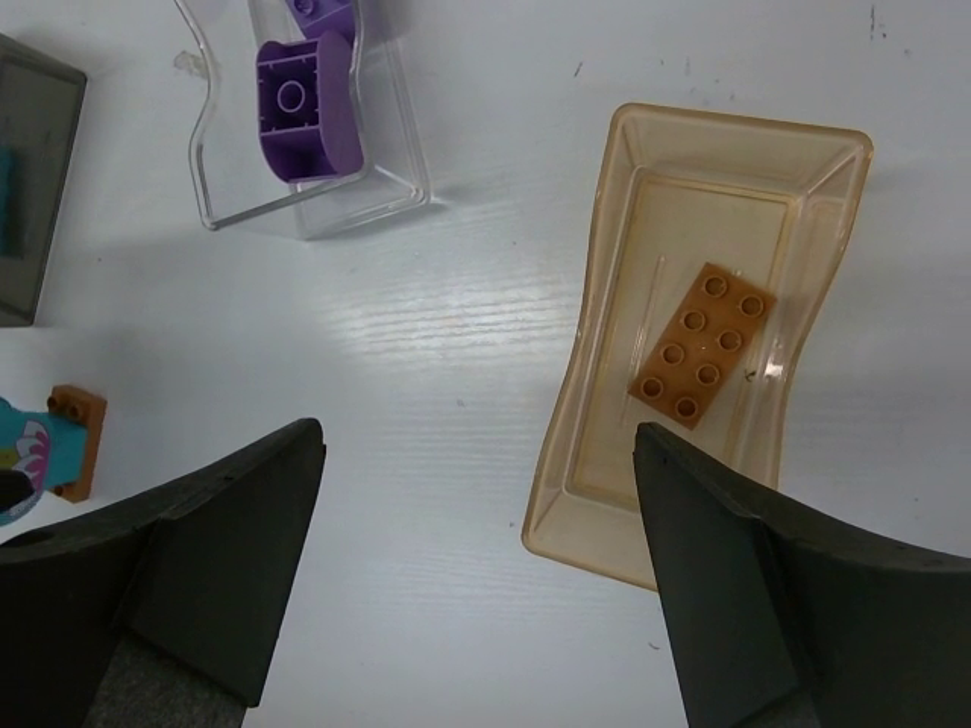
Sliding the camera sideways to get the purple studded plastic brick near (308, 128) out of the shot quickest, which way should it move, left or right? right
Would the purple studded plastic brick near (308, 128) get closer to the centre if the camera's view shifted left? yes
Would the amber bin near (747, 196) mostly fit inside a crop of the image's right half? yes
